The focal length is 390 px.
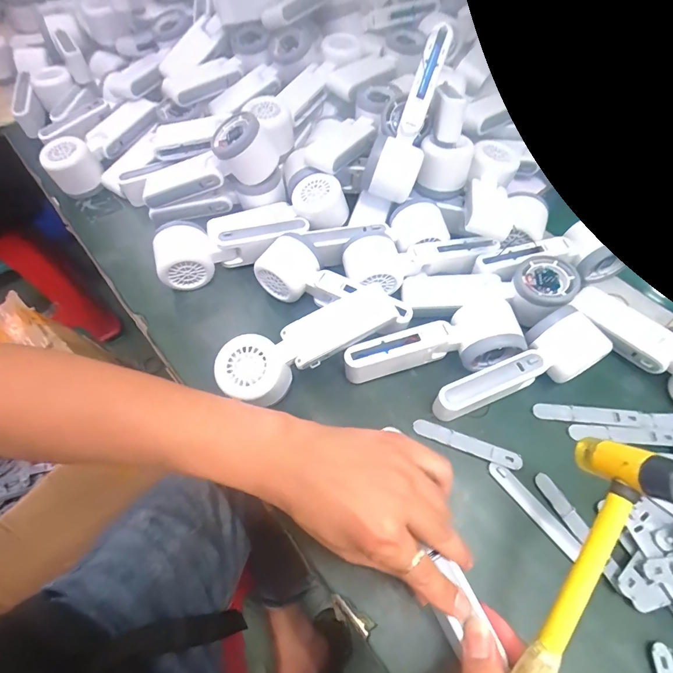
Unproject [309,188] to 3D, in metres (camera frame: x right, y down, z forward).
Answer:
(-0.030, -0.165, 0.433)

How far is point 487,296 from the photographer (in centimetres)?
39.5

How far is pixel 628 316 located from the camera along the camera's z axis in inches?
15.30

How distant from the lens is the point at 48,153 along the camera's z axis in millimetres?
439

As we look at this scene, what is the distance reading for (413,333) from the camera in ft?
1.175

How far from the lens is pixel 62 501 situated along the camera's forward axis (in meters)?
0.521

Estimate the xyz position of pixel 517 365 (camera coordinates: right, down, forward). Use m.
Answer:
(0.158, 0.025, 0.339)

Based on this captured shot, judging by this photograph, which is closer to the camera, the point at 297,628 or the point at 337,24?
the point at 337,24

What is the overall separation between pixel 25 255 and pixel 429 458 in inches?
40.01

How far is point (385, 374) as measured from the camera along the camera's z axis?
0.373m

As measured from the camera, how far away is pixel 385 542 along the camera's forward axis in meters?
0.218

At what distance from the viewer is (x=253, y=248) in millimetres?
426

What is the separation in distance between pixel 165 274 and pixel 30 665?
33.3 centimetres

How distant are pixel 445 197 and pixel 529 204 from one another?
0.091 meters

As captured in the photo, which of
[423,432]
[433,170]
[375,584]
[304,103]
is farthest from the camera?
[304,103]

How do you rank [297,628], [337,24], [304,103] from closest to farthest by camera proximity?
[304,103], [337,24], [297,628]

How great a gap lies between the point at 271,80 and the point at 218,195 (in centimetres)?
18.0

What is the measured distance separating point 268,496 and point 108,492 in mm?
411

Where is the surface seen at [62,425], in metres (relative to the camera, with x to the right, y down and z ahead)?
(-0.180, 0.058, 0.256)

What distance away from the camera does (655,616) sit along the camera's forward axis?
0.282 metres

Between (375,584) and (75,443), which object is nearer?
(75,443)

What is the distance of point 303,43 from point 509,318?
0.441 meters

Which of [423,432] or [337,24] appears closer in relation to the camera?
[423,432]
